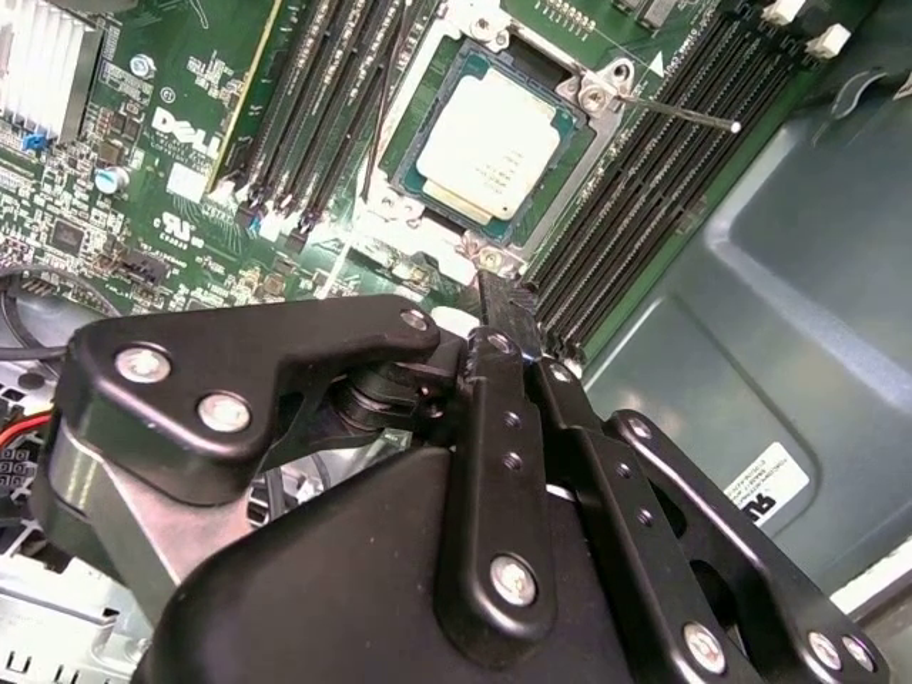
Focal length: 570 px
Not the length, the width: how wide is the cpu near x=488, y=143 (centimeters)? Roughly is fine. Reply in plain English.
Edge to edge, the cpu near x=488, y=143 spans 4 cm.
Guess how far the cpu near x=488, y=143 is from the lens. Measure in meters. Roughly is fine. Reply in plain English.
Looking through the camera, the cpu near x=488, y=143 is about 0.20 m away.
